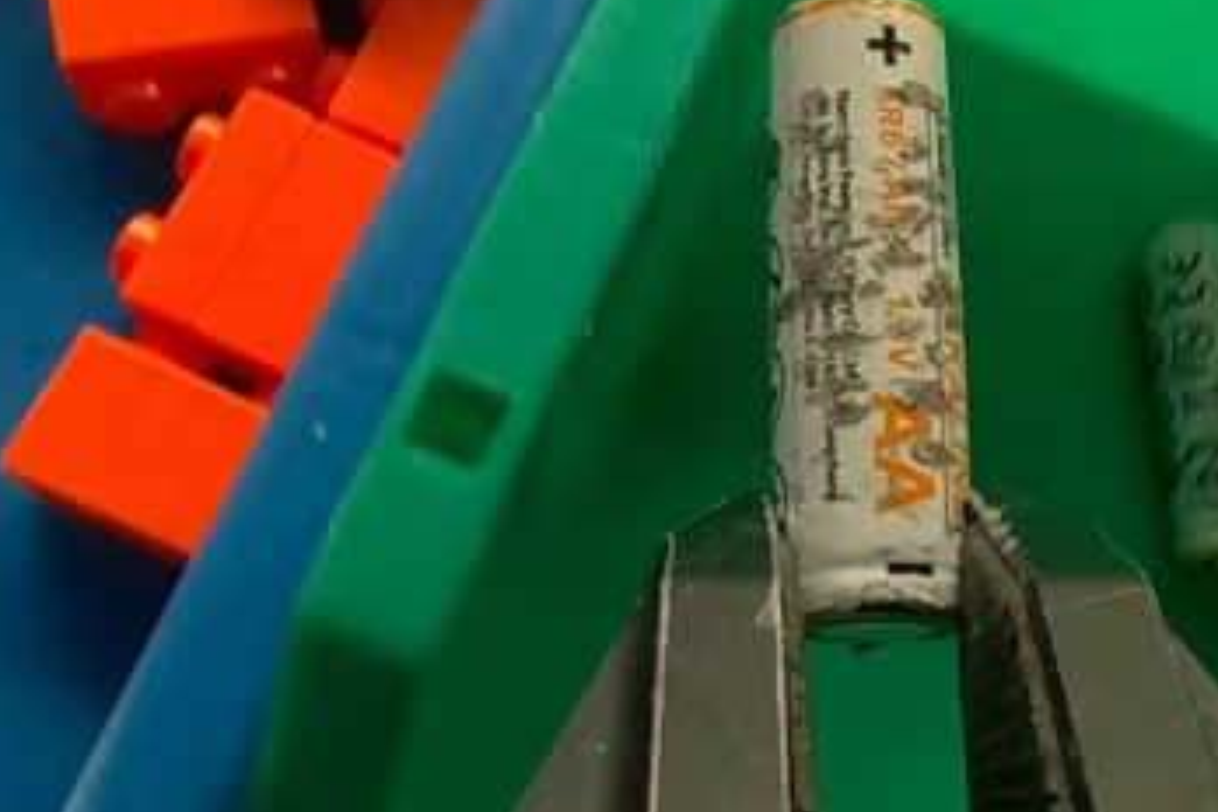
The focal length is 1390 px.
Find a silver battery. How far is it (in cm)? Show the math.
Location: (866, 271)
Opposite edges: (775, 309), (960, 305)
Apparent size = sqrt((960 - 775)**2 + (309 - 305)**2) = 185 px
Real size ~ 1.4 cm
Depth = focal length * real size / apparent size = 1390 * 1.4 / 185 = 10.5 cm
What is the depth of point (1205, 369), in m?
0.20
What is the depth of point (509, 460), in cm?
11.2
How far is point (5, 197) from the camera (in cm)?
18.5
